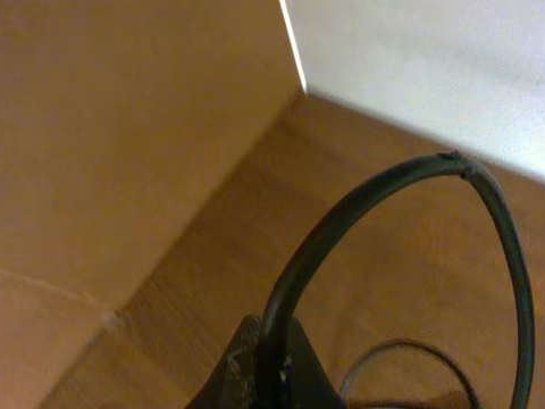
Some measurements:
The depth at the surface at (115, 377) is 43.2 centimeters.
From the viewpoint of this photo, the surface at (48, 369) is 42.7 centimeters away.
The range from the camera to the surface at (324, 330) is 39.9 centimeters.
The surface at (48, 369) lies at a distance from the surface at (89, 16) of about 38.4 centimeters.
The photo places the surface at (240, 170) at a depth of 52.7 centimeters.
